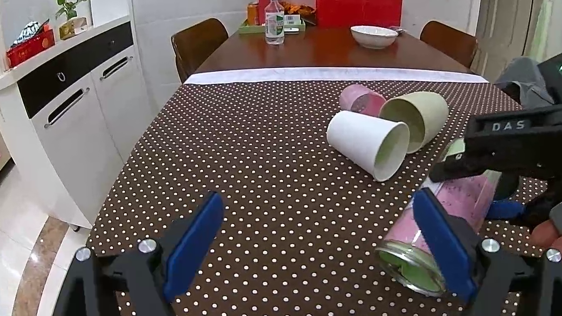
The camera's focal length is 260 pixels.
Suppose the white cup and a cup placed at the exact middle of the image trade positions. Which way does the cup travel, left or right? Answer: right
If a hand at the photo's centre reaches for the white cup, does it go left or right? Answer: right
